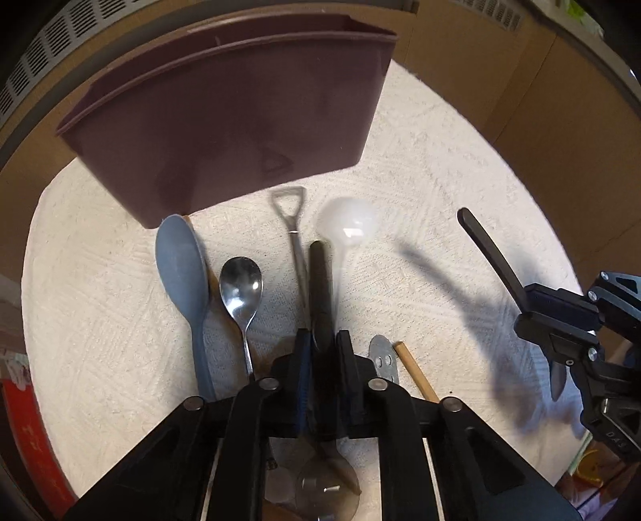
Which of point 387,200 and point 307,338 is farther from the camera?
point 387,200

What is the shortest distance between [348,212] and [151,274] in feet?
0.463

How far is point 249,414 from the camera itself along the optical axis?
0.062m

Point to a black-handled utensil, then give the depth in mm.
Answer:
(321, 281), 136 mm

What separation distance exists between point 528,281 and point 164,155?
0.895ft

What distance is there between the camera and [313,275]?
5.45 inches

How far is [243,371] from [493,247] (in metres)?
0.143

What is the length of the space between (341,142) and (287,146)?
0.123 ft

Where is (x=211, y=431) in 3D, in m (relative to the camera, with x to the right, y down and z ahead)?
(-0.035, 0.051, 0.060)

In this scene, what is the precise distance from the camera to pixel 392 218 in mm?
162

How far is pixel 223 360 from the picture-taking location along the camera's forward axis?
12.3 centimetres

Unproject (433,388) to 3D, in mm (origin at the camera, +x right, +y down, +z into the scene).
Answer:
(67, 70, 125)

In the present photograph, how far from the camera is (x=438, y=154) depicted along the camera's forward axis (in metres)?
0.191

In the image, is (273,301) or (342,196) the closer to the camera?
(273,301)

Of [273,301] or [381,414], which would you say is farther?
[273,301]

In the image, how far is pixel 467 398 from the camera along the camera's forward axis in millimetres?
122

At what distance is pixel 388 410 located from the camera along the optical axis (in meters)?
0.066

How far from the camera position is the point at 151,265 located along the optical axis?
0.459 feet
